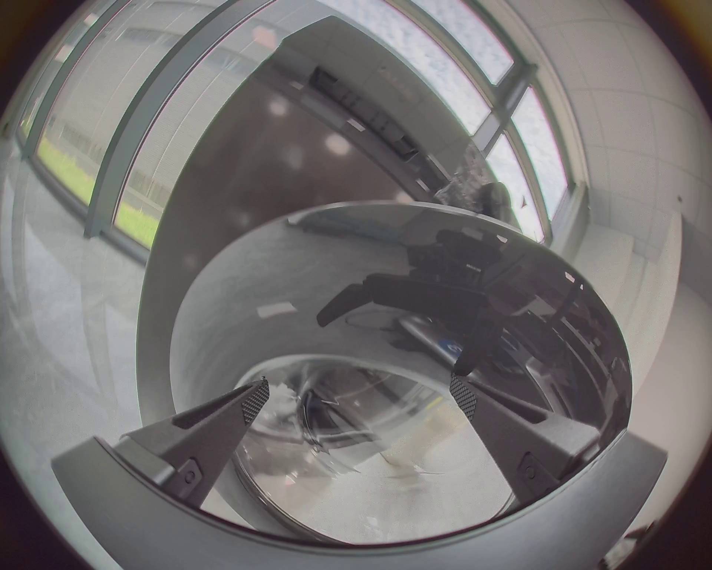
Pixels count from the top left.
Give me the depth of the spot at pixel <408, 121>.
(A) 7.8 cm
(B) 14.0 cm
B
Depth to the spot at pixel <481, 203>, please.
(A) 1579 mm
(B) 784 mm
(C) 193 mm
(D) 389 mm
C
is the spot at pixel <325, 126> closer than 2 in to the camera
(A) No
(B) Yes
A
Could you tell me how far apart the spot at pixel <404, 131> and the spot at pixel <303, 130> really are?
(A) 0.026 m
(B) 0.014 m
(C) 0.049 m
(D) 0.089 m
D
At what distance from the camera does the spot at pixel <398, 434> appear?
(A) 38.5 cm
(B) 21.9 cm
A
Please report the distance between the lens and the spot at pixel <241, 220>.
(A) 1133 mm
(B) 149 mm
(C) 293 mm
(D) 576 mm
B
